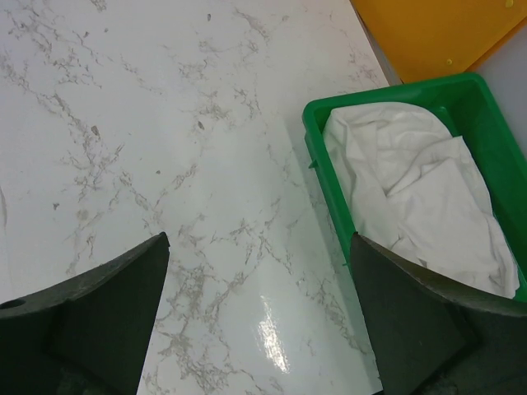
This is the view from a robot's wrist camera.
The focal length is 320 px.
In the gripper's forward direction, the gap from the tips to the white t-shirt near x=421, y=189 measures 17 cm.
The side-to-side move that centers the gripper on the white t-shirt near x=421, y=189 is 19 cm to the right.
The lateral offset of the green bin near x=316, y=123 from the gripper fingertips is 6 cm to the right.
